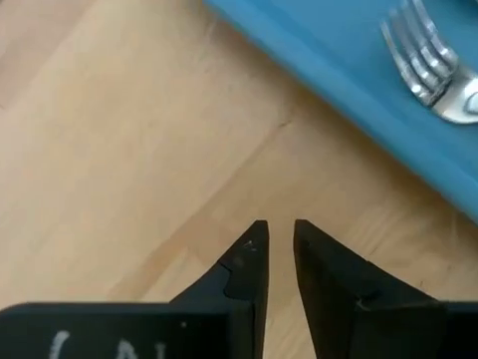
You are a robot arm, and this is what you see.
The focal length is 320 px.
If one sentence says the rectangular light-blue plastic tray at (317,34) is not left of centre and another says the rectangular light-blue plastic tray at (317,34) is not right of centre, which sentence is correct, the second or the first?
The first
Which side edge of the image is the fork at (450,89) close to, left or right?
Right
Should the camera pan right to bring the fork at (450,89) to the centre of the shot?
Yes
